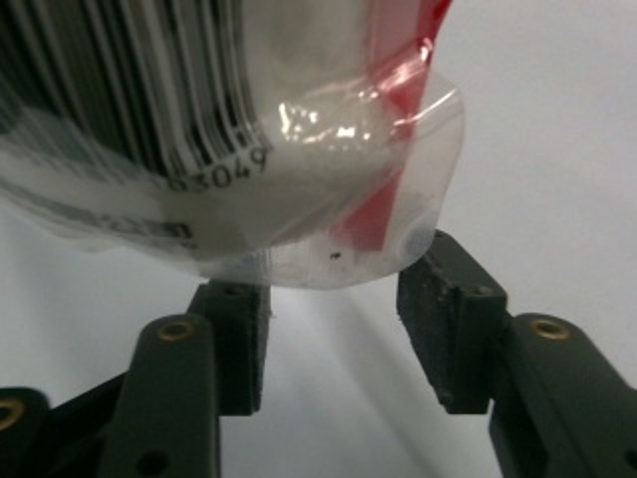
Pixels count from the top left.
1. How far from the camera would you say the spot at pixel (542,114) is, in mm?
approx. 175 millimetres
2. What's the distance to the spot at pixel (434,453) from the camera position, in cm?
approx. 11.0 centimetres
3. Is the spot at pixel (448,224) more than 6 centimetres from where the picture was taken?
yes
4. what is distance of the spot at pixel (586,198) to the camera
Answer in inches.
approx. 5.9 inches
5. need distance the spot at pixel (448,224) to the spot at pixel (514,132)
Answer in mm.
approx. 53 millimetres
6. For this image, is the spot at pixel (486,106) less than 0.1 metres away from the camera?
no
